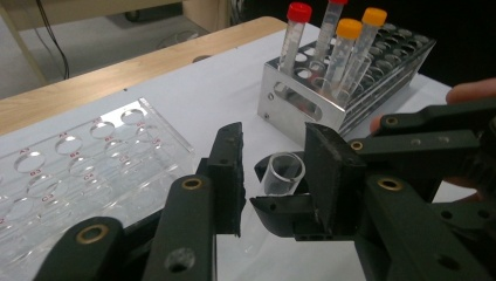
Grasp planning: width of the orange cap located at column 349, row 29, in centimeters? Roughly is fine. Approximately 2 cm.
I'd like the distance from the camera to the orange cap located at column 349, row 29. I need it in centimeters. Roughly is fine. Approximately 23 cm.
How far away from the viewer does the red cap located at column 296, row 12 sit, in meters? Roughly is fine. Approximately 0.23 m.
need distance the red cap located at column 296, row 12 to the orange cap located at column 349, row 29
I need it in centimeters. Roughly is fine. Approximately 5 cm.
